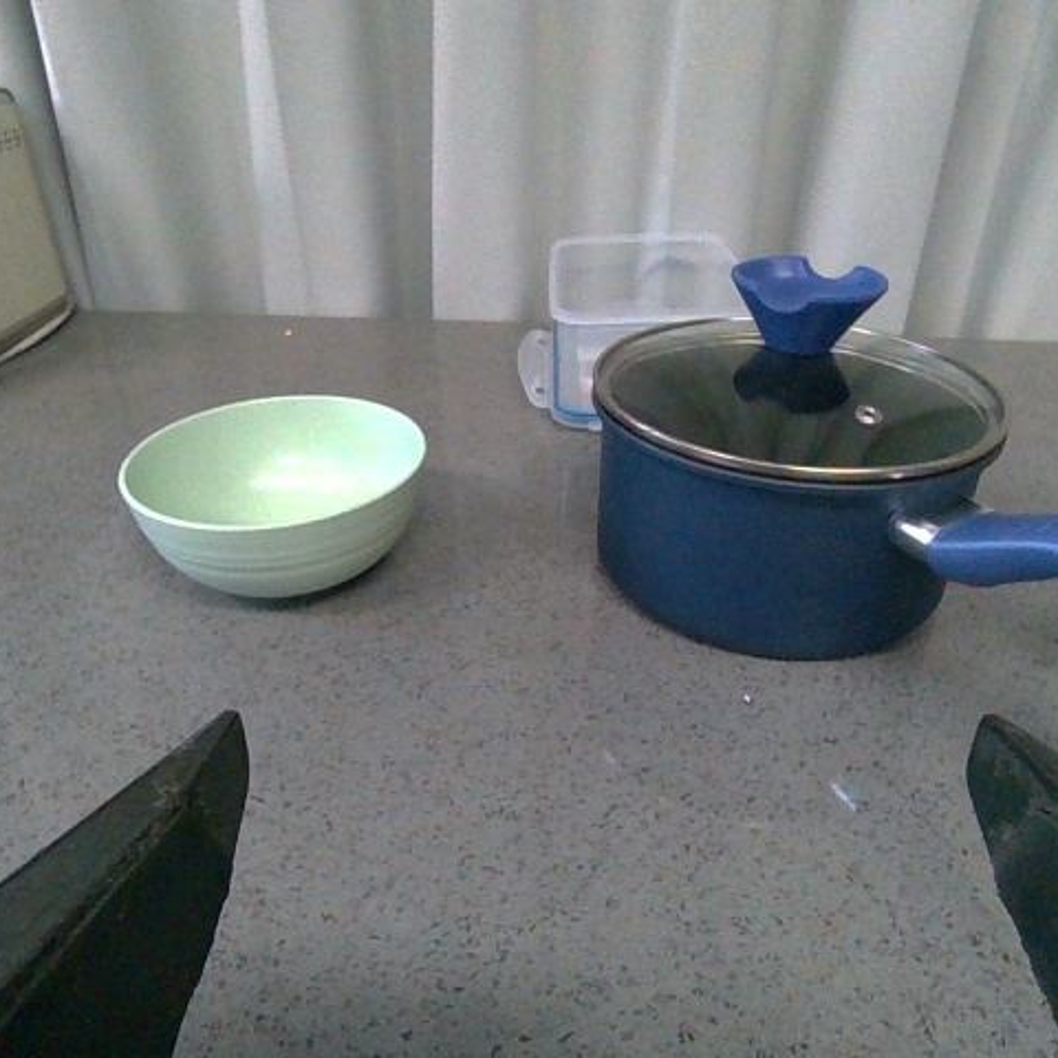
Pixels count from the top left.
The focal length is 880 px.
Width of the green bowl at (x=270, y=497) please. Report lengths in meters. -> Roughly 0.12 m.
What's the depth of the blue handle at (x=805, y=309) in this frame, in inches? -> Roughly 13 in.
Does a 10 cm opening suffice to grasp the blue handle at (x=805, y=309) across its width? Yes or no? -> Yes.
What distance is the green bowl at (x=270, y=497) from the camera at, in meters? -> Roughly 0.44 m.
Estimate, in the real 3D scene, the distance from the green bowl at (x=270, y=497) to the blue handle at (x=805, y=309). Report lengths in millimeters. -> Roughly 265 mm.
